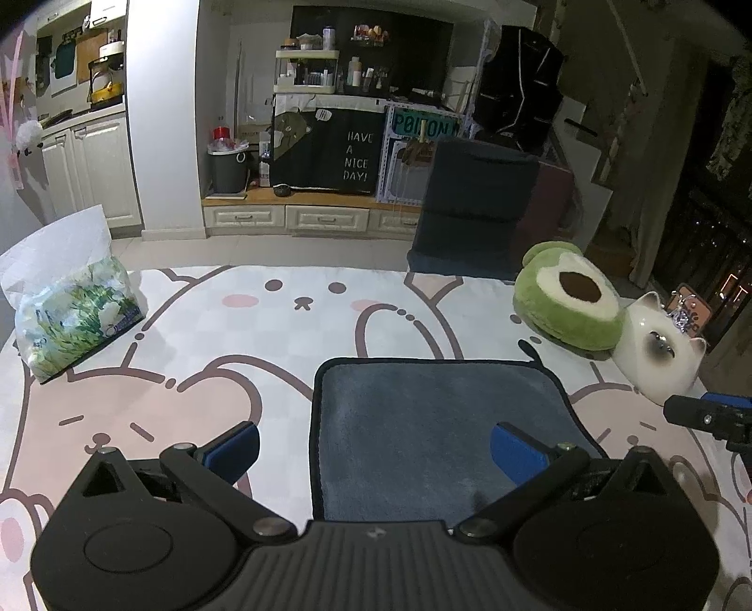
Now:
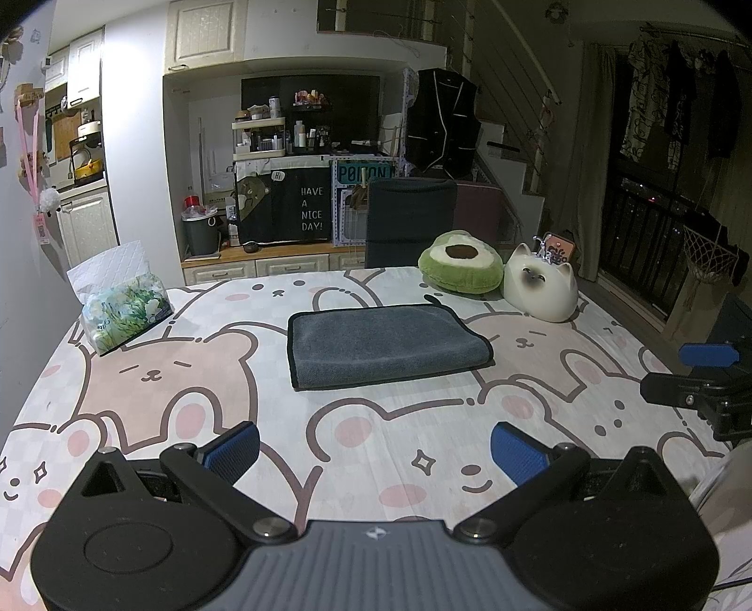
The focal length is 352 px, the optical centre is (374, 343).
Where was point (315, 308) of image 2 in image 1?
[360, 346]
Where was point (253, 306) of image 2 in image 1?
[261, 325]
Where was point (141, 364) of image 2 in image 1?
[87, 414]
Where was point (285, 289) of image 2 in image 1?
[315, 297]
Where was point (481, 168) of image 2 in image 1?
[553, 144]
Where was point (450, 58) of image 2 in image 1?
[539, 18]
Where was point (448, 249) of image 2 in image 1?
[562, 278]
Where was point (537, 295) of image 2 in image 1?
[659, 371]
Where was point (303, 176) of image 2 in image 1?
[353, 120]
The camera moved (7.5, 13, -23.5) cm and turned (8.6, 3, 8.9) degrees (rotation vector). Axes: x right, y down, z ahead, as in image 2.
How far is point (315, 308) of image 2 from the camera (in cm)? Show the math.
Match in image 1: (360, 346)
Lens distortion: small
Without the rotation = (360, 346) rotated by (-8.6, -3, -8.9) degrees = (346, 403)
Disparity in y = 403 - 308 = 95 px
Pixels from centre = 403 - 343 = 60 px
Depth = (focal length * move down - pixels from centre * move ahead) / disparity = (352 * 13 - 60 * (-23.5)) / 95 = (4576 - (-1410)) / 95 = 5986 / 95 = 63.0 cm
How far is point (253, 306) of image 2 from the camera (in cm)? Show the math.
Match in image 1: (261, 325)
Lens distortion: small
Without the rotation = (261, 325) rotated by (-8.6, -3, -8.9) degrees = (242, 398)
Disparity in y = 398 - 306 = 92 px
Pixels from centre = 398 - 343 = 55 px
Depth = (focal length * move down - pixels from centre * move ahead) / disparity = (352 * 13 - 55 * (-23.5)) / 92 = (4576 - (-1292.5)) / 92 = 5868.5 / 92 = 63.8 cm
